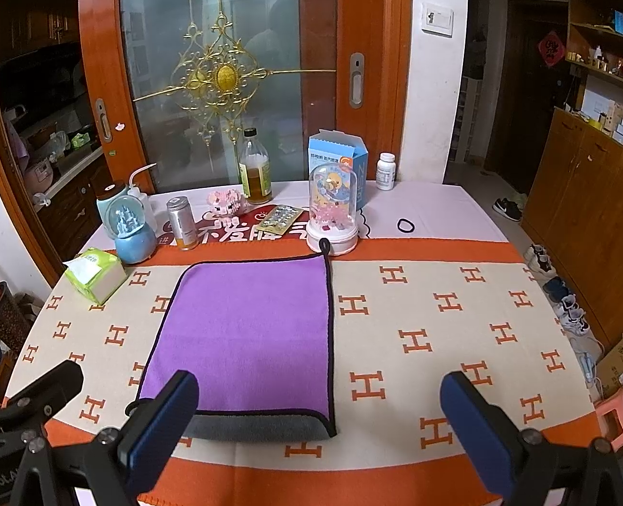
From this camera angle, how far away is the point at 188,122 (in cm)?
77.8

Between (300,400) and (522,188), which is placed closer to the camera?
(300,400)

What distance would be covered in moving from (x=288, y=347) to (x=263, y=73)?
0.703 metres

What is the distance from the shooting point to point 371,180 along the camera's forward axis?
0.862 m

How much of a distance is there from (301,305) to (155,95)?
762 millimetres

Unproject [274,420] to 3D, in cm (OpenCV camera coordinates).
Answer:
(-4.8, 20.7, 32.1)

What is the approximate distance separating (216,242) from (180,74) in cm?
53.3

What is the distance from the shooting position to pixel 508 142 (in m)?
2.496

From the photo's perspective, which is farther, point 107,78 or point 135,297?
point 107,78

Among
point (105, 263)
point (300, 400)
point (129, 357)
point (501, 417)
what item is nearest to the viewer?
point (501, 417)

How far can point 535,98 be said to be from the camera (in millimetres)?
1882

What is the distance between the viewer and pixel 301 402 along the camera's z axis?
352mm

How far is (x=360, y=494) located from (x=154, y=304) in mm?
469

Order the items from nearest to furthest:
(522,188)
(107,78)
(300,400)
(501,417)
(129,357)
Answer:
(501,417)
(300,400)
(129,357)
(107,78)
(522,188)

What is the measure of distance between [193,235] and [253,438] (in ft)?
1.462

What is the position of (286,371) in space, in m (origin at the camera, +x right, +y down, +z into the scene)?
(-0.036, 0.166, 0.389)

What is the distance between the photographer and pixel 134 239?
0.563m

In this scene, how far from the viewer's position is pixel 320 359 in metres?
0.404

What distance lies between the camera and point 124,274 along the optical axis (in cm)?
54.5

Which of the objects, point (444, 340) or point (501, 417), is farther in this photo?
point (444, 340)

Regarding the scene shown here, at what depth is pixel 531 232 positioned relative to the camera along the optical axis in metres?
1.833

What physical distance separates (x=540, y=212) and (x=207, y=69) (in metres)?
2.243

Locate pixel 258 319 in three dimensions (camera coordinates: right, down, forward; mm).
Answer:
(-86, 106, 463)
